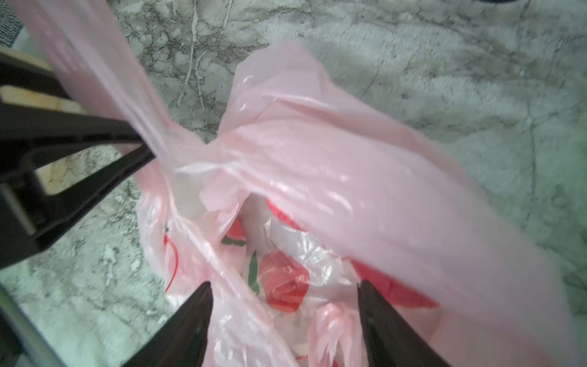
(1) Please report the distance between the lens and the surface at (443, 39). Measure in centimeters.
Solution: 21.0 centimeters
(2) is the camera less than 50 centimeters away from the surface at (182, 27)
Write 1 for yes and 0 for no.
Solution: 1
(3) Measured from the camera, is the surface at (492, 119) farther than the surface at (158, 320)? Write 1 for yes and 0 for no.
Solution: 0
(4) Tell me the distance from the camera to the surface at (426, 135). Measure in centimeters.
Solution: 19.8 centimeters
(5) Which one's nearer, the surface at (526, 26) or the surface at (208, 39)?
Solution: The surface at (526, 26)
(6) Judging from the image, how far is the surface at (182, 27) from the surface at (426, 135)? Measure in centimeters.
Solution: 34.6 centimeters
